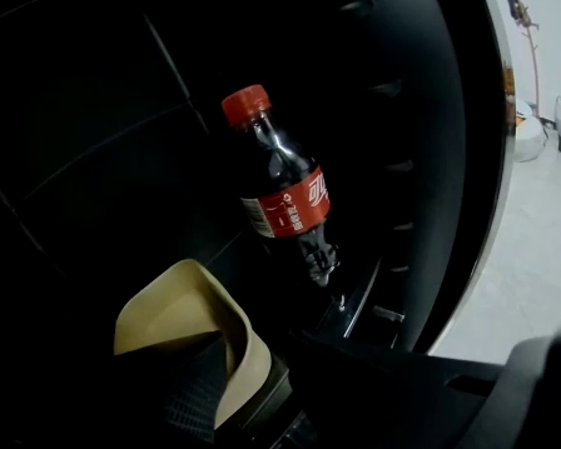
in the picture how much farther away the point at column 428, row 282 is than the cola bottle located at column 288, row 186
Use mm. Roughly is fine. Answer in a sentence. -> The extra depth of the point at column 428, row 282 over the cola bottle located at column 288, row 186 is 101 mm.
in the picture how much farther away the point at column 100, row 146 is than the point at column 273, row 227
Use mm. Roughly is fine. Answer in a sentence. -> The extra depth of the point at column 100, row 146 over the point at column 273, row 227 is 29 mm.
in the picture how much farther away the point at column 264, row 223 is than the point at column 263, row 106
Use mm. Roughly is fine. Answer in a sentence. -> The extra depth of the point at column 264, row 223 over the point at column 263, row 106 is 21 mm.
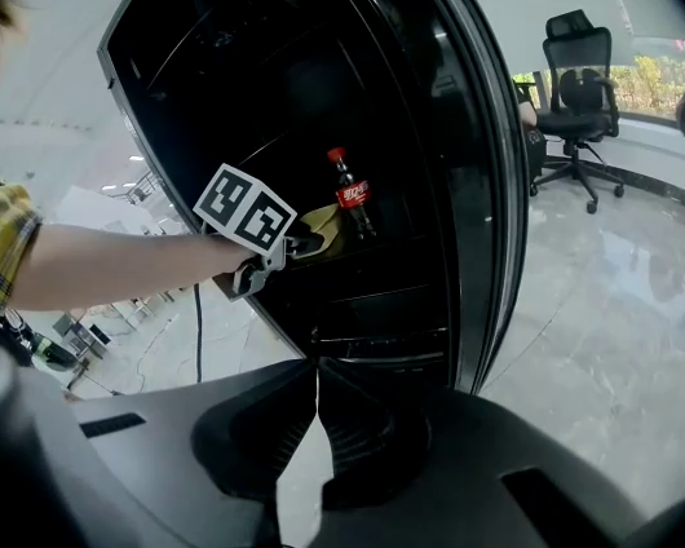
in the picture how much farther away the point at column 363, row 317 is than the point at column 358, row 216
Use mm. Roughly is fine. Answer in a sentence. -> The extra depth of the point at column 363, row 317 over the point at column 358, row 216 is 201 mm.
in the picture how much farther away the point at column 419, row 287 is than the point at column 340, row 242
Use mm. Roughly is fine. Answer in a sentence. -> The extra depth of the point at column 419, row 287 over the point at column 340, row 242 is 94 mm.
